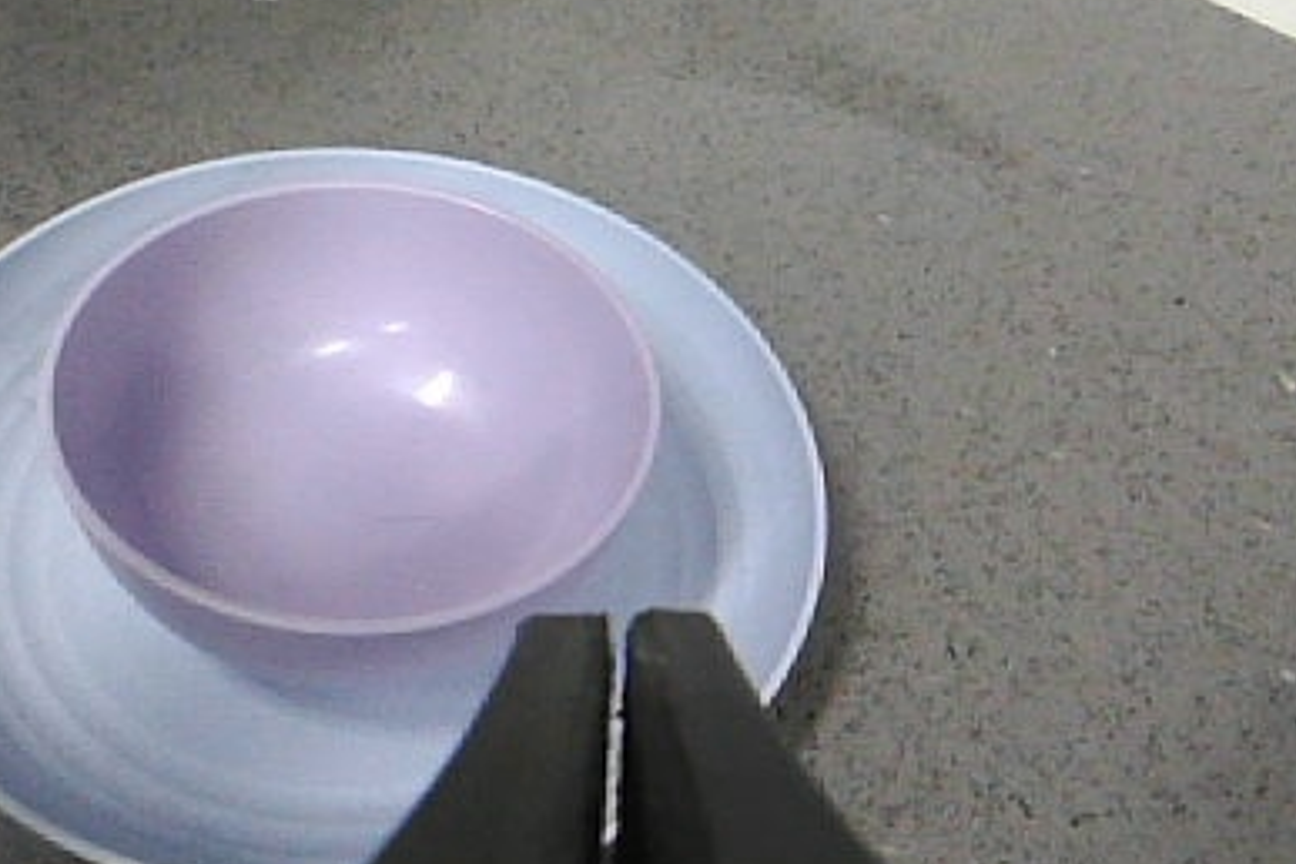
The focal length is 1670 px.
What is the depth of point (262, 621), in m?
0.321
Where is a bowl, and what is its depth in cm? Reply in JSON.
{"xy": [353, 416], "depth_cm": 42.0}
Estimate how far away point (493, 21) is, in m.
0.575
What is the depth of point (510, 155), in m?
0.525
